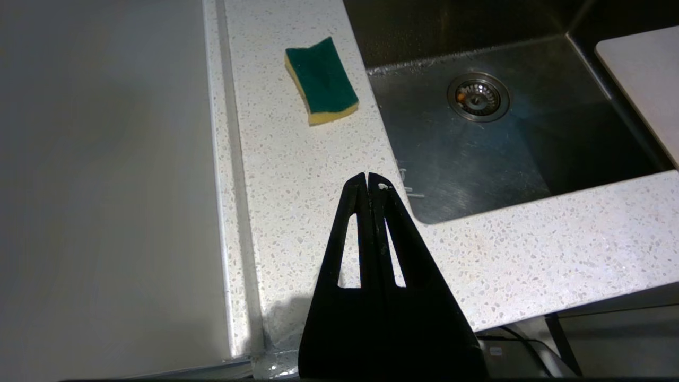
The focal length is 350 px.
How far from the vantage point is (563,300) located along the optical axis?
0.996ft

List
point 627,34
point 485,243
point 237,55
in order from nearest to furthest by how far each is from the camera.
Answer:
point 485,243 < point 237,55 < point 627,34

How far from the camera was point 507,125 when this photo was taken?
663 mm

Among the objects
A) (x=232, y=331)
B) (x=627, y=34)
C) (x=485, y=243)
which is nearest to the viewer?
(x=232, y=331)

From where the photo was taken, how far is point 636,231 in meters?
0.329

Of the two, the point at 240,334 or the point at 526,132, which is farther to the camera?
the point at 526,132

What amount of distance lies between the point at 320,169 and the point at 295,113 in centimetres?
7.5

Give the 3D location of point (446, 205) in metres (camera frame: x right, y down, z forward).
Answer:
(0.183, 0.017, 0.605)

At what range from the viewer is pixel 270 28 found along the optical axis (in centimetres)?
43.3

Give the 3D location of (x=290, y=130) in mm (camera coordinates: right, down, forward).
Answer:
(-54, -70, 370)

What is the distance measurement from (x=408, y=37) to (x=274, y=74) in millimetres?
355

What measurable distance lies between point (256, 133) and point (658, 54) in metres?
0.507

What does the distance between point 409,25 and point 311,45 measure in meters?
0.289

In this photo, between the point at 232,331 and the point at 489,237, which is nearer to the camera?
the point at 232,331

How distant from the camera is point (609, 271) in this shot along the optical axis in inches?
12.34

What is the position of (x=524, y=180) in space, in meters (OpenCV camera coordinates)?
(0.324, -0.027, 0.610)

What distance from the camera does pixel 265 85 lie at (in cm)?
39.2

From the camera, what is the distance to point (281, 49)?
0.417 meters

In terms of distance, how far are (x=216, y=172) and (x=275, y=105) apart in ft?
0.388

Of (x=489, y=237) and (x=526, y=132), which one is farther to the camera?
(x=526, y=132)

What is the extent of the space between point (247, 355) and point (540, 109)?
2.239ft

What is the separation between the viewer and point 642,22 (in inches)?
21.81

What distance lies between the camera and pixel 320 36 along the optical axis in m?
0.425
